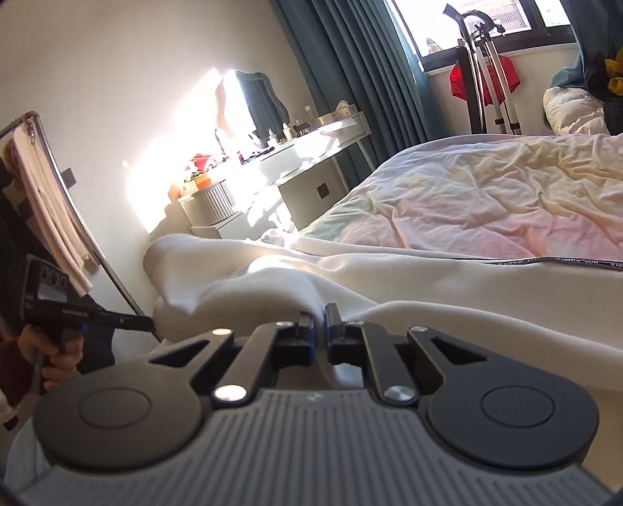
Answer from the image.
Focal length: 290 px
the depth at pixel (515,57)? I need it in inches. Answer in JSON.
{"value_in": 39.7}

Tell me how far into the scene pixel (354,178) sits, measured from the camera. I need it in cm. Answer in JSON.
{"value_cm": 215.4}

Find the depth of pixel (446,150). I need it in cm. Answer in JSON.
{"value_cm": 58.6}

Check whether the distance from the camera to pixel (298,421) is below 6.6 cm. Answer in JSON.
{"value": true}

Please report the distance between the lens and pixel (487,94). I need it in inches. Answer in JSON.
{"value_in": 45.1}

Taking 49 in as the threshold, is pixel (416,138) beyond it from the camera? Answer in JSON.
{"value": true}

